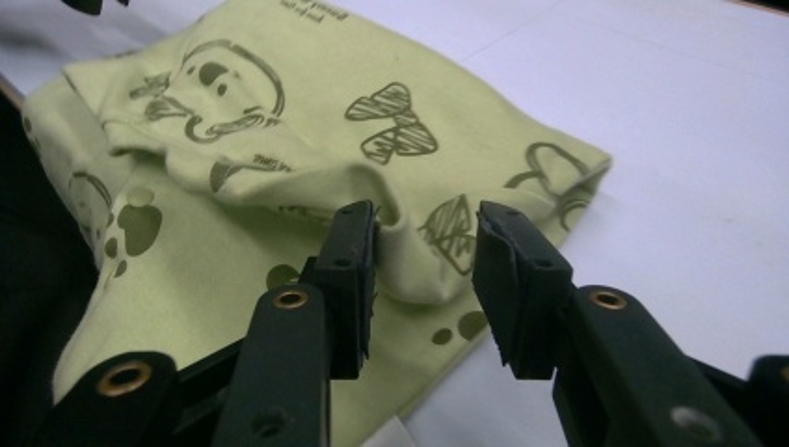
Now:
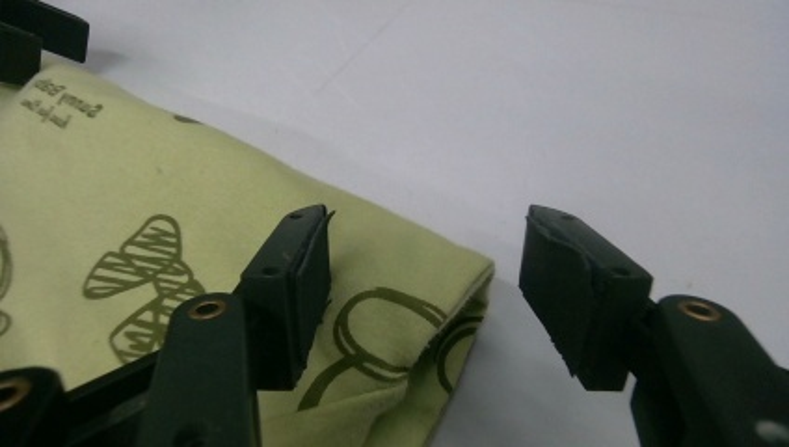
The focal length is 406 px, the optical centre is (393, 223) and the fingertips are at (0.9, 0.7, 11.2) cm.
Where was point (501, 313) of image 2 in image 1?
[613, 193]
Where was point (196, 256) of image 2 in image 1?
[421, 109]
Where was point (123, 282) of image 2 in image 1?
[374, 113]
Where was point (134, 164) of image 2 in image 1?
[378, 51]
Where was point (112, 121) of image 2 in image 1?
[357, 25]
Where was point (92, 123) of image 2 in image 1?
[341, 23]
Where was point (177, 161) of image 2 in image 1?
[409, 55]
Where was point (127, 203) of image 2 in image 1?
[373, 73]
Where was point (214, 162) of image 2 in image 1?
[435, 61]
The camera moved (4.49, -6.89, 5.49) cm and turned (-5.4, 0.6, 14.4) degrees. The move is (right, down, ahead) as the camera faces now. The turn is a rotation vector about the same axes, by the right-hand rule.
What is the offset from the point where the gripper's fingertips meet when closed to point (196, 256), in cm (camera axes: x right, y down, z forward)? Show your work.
In image 1: (421, 109)
Lens distortion: small
With the camera's turn undone = (421, 109) rotated by (5.4, -0.6, -14.4) degrees = (383, 64)
Disparity in y = 64 − 256 = -192 px
Pixels from centre = 64 − 223 = -159 px
Depth = (focal length × move down − pixels from centre × move ahead) ÷ disparity = (406 × (-6.89) − (-159) × 5.49) ÷ (-192) = (-2797.34 − (-872.91)) ÷ (-192) = -1924.43 ÷ (-192) = 10.0 cm
Right of the camera = (x − centre x) × depth ÷ focal length = (196 − 393) × 10.0 ÷ 406 = -4.9 cm
Down from the camera = (y − centre y) × depth ÷ focal length = (256 − 223) × 10.0 ÷ 406 = 0.8 cm
Offset = (right, down, depth) − fingertips = (-4.9, 0.8, 10.0) − (0.9, 0.7, 11.2) = (-5.8, 0.1, -1.2) cm
Would the fingertips close on that exact spot? no
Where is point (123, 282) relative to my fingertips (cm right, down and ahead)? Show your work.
In image 1: (374, 113)
Lens distortion: small
With the camera's turn undone = (374, 113) rotated by (5.4, -0.6, -14.4) degrees = (337, 80)
Disparity in x = 337 − 123 = 214 px
Pixels from centre = 337 − 393 = -56 px
Depth = (focal length × move right − pixels from centre × move ahead) ÷ disparity = (406 × 4.49 − (-56) × 5.49) ÷ 214 = (1822.94 − (-307.44)) ÷ 214 = 2130.38 ÷ 214 = 10.0 cm
Right of the camera = (x − centre x) × depth ÷ focal length = (123 − 393) × 10.0 ÷ 406 = -6.7 cm
Down from the camera = (y − centre y) × depth ÷ focal length = (282 − 223) × 10.0 ÷ 406 = 1.5 cm
Offset = (right, down, depth) − fingertips = (-6.7, 1.5, 10.0) − (0.9, 0.7, 11.2) = (-7.6, 0.8, -1.2) cm
Would the fingertips close on that exact spot? no
